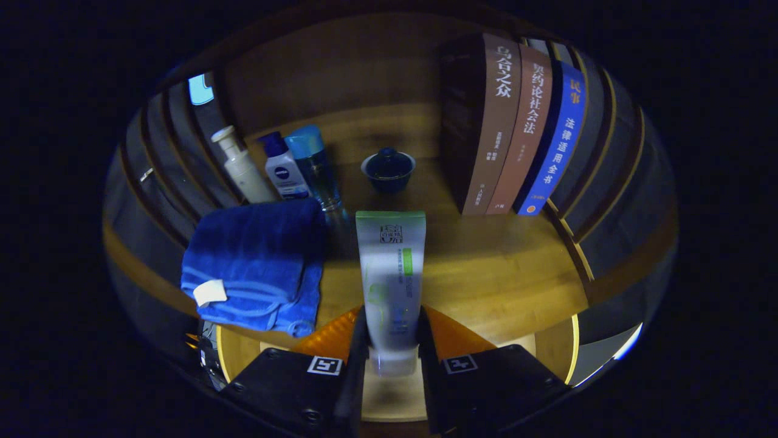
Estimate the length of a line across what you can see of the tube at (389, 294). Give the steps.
Actual size ~ 3.4 cm
Edges: (363, 294), (421, 294)
Size in the image = 421 - 363 = 58 px
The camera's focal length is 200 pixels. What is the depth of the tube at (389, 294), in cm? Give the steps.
Distance from the camera = focal length * actual size / size in the image = 200 * 3.4 / 58 = 11.7 cm
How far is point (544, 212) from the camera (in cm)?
24.5
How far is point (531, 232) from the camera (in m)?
0.226
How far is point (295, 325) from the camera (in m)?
0.150
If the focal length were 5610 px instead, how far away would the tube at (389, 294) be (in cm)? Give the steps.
Distance from the camera = focal length * actual size / size in the image = 5610 * 3.4 / 58 = 328.9 cm
